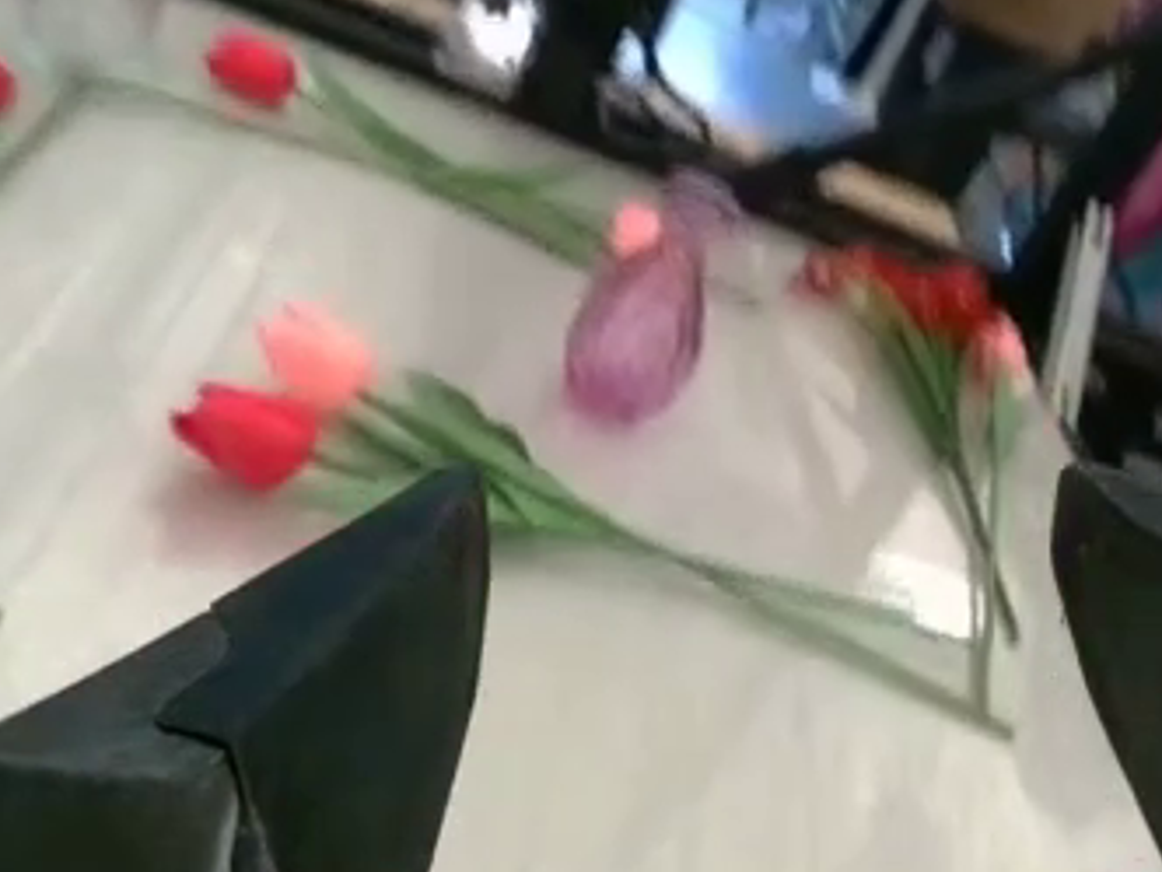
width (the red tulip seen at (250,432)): 0.03 m
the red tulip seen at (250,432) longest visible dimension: 0.05 m
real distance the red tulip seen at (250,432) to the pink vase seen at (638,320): 0.18 m
